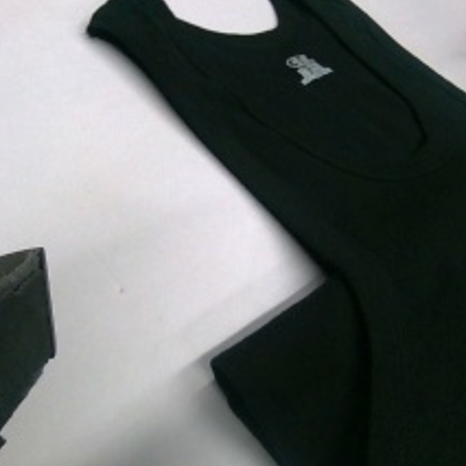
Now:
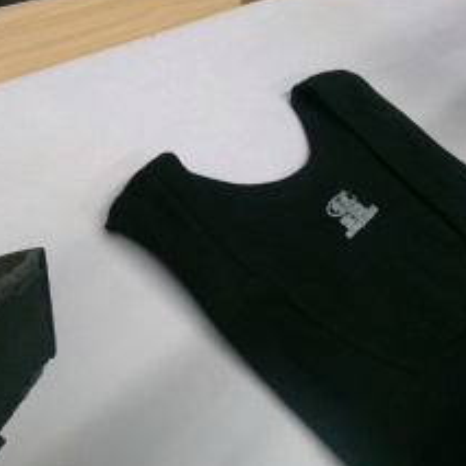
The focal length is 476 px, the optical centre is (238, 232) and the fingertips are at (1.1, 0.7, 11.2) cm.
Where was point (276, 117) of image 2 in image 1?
out of view
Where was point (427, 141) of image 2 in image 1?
[384, 35]
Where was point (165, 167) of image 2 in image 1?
out of view
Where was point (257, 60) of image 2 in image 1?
out of view
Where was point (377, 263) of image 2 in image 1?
[326, 103]
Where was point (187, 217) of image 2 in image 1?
[161, 35]
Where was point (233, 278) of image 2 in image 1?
[195, 82]
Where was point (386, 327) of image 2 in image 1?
[327, 143]
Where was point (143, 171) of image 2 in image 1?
out of view
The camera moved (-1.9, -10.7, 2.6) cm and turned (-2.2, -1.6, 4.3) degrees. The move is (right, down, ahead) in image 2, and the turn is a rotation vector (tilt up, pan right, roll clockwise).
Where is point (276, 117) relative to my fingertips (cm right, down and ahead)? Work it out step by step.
In image 1: out of view, so can't triangulate
Estimated depth ≈ 30.2 cm
Right of the camera = (x − centre x) × depth / focal length = (276 − 238) × 30.2 / 476 = 2.4 cm
Down from the camera = (y − centre y) × depth / focal length = (117 − 232) × 30.2 / 476 = -7.3 cm
From the fingertips = (right, down, depth) − fingertips = (2.4, -7.3, 30.2) − (1.1, 0.7, 11.2) = (1.3, -8.0, 19.0) cm
Is that point where the fingertips would close? no
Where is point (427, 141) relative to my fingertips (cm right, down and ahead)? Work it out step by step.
In image 1: (384, 35)
Lens distortion: small
Without the rotation = (384, 35) rotated by (2.2, 1.6, -4.3) degrees = (385, 0)
Shift in y = 0 − 141 = -141 px
Pixels from centre = 0 − 232 = -232 px
Depth = (focal length × move down − pixels from centre × move ahead) / shift = (476 × (-10.7) − (-232) × 2.6) / (-141) = (-5093.2 − (-603.2)) / (-141) = -4490 / (-141) = 31.8 cm
Right of the camera ≈ 12.8 cm
Down from the camera ≈ -6.2 cm
From the fingertips = (right, down, depth) − fingertips = (12.8, -6.2, 31.8) − (1.1, 0.7, 11.2) = (11.7, -6.9, 20.6) cm
Is that point where the fingertips would close? no
